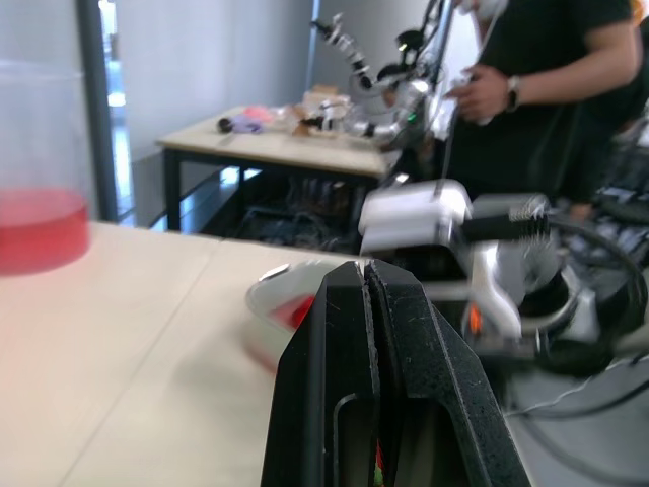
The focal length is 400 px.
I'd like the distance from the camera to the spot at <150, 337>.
45.9 cm.

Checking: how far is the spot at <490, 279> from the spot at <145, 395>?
35.0 cm.

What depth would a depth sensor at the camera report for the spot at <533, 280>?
29.1 cm.

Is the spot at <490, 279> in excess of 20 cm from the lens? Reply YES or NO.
NO.

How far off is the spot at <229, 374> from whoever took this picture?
42.0 cm.

